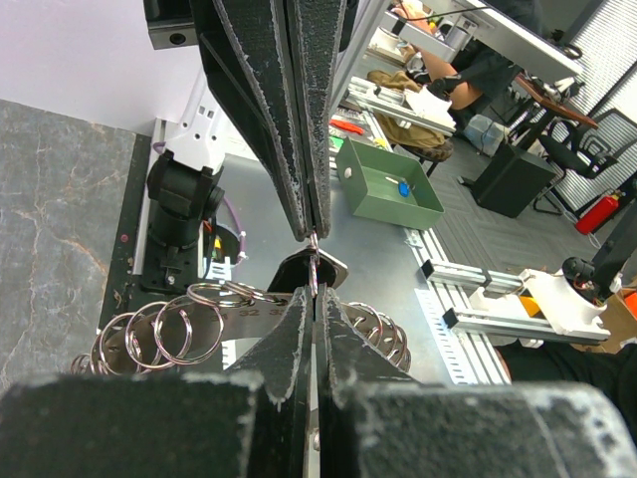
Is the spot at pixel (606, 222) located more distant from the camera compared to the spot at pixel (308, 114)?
yes

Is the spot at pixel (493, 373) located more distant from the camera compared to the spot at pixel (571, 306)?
no

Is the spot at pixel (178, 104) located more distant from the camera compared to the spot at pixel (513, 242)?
no

